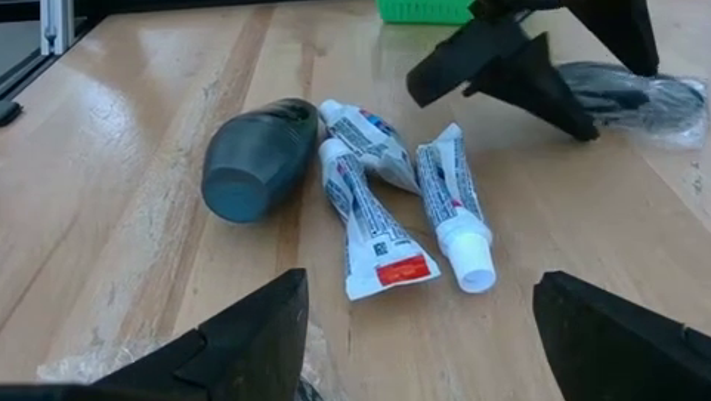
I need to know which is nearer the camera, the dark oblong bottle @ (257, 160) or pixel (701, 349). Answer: Pixel (701, 349).
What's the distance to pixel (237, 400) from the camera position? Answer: 2.6 inches.
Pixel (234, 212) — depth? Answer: 8.4 inches.
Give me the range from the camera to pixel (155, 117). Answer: 12.9 inches.
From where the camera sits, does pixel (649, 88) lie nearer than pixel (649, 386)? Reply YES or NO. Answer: NO.
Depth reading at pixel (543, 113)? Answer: 10.4 inches.
